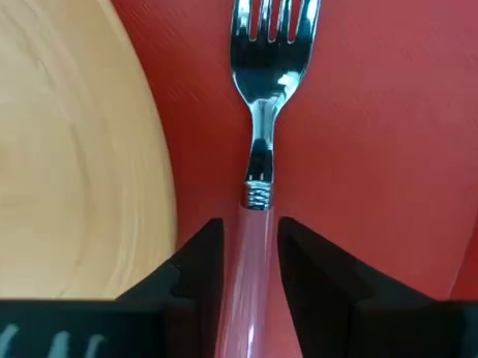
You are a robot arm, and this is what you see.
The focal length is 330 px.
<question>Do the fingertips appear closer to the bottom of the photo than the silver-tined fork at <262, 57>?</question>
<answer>yes</answer>
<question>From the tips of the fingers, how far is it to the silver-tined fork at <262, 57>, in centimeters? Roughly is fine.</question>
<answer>5 cm</answer>
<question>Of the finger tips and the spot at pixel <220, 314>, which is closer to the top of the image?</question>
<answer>the finger tips</answer>
